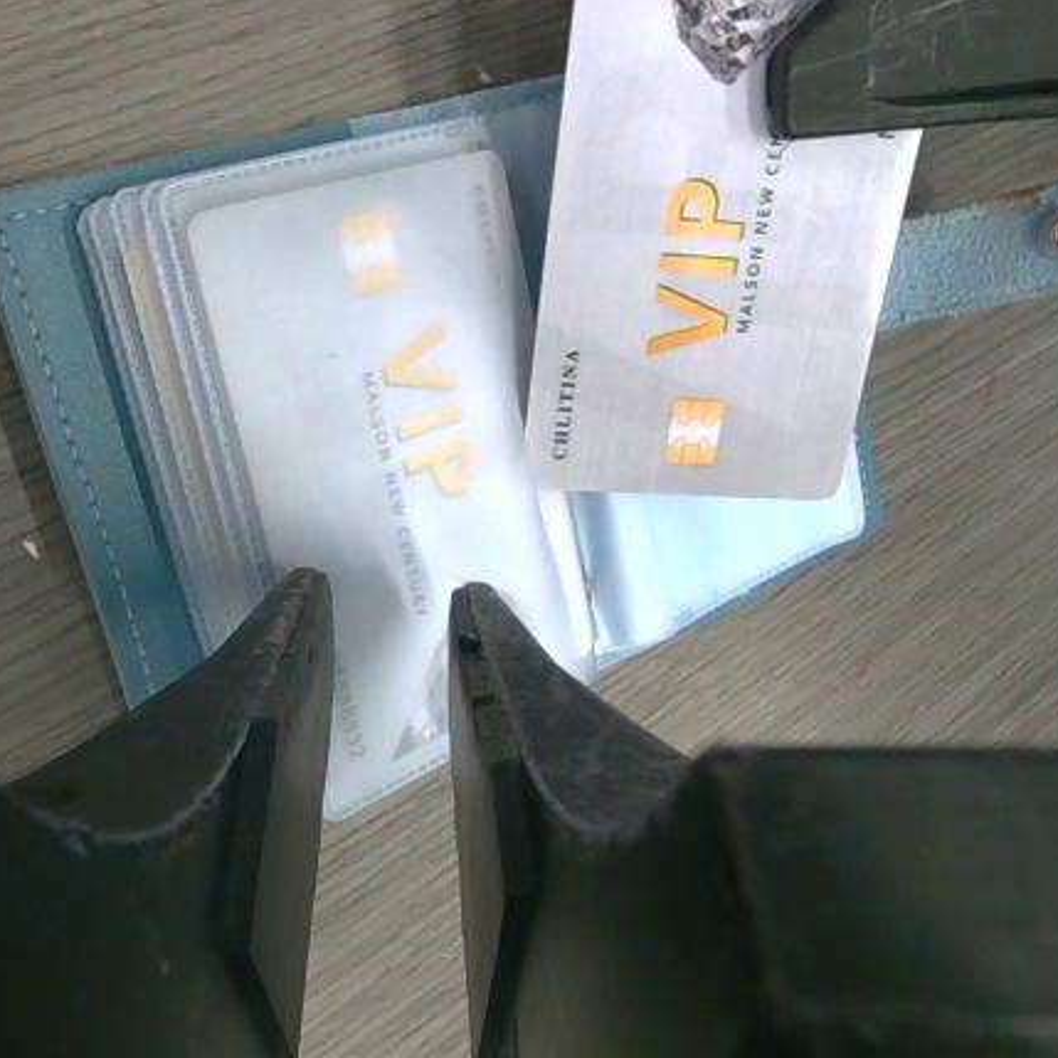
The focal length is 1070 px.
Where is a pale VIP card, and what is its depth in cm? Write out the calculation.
Pixel: (726, 225)
Edge pixels: (553, 189), (895, 229)
Apparent size = √((895 - 553)² + (229 - 189)²) = 344 px
True size ≈ 5.3 cm
Distance = focal length × true size / apparent size = 1070 × 5.3 / 344 = 16.5 cm
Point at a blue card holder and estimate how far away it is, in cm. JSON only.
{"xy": [681, 553], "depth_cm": 19.1}
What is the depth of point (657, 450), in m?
0.172
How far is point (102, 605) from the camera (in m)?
0.152
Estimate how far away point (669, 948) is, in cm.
4.1
